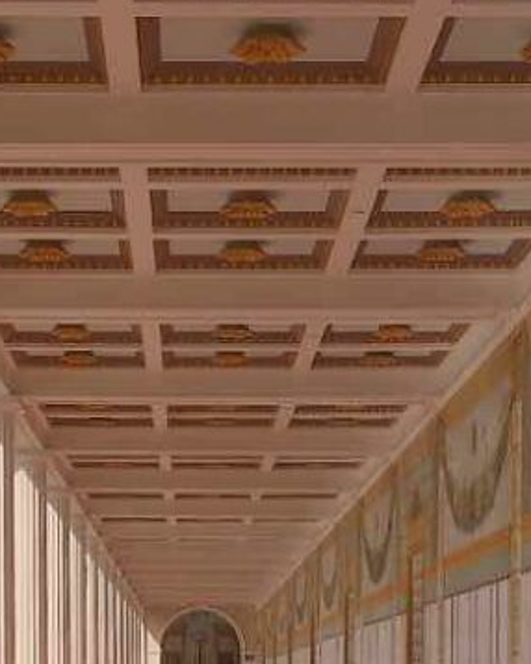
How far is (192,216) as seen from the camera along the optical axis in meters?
12.7

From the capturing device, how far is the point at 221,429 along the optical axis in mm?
22047

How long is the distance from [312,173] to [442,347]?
19.8 feet

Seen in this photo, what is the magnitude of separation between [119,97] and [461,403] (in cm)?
832

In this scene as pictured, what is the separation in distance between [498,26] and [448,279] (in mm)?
5414

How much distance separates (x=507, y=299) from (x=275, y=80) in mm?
5123

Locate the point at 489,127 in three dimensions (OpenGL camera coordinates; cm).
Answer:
(120, 110, -1025)

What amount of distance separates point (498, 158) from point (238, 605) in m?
45.3

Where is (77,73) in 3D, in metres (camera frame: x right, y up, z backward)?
(-0.99, 1.36, -9.82)

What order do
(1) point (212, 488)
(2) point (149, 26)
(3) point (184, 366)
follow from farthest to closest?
(1) point (212, 488), (3) point (184, 366), (2) point (149, 26)

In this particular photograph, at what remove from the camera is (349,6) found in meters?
8.72

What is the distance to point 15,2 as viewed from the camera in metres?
8.59

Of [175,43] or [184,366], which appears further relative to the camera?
[184,366]

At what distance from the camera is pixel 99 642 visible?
32.0 meters

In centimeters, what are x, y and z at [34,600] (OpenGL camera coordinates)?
(-264, -307, -2096)

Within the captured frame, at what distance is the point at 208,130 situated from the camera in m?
10.2

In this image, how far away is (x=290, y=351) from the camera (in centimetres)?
1741

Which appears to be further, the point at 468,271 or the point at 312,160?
the point at 468,271

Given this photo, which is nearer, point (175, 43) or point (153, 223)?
point (175, 43)

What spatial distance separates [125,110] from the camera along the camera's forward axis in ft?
33.3

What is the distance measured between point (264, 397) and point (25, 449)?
334 cm

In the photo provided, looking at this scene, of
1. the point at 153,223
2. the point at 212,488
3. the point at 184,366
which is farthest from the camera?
the point at 212,488

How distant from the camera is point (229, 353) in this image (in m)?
17.5
